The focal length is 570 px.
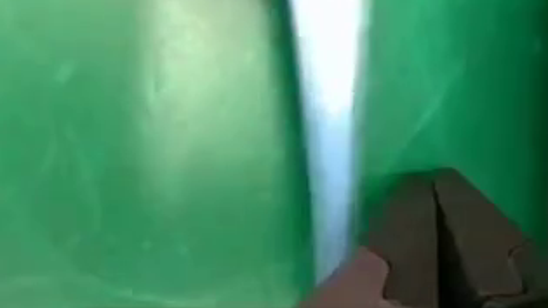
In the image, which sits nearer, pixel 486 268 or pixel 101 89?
pixel 486 268

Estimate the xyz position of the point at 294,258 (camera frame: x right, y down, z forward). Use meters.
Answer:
(0.004, 0.019, 0.105)

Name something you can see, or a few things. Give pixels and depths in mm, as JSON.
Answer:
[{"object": "light-blue-handled spoon", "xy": [320, 47], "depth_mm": 97}]

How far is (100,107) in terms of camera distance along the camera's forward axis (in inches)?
3.57

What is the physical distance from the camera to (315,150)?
0.101m

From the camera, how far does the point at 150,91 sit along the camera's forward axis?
9.3 centimetres

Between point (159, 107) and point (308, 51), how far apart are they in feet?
0.086

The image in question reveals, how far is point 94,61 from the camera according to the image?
89 mm

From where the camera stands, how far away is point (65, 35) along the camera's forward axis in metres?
0.087

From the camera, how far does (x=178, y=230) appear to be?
9.8cm

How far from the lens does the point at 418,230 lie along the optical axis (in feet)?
0.257

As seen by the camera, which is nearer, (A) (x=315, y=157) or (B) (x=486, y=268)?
(B) (x=486, y=268)

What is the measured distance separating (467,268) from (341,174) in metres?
0.038

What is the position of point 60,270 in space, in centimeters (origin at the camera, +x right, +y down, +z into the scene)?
(-3.2, 1.7, 9.3)

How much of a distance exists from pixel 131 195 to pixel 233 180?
17mm

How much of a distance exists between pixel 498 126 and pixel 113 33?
0.251 feet

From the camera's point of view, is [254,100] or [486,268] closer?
[486,268]

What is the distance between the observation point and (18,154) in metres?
0.088
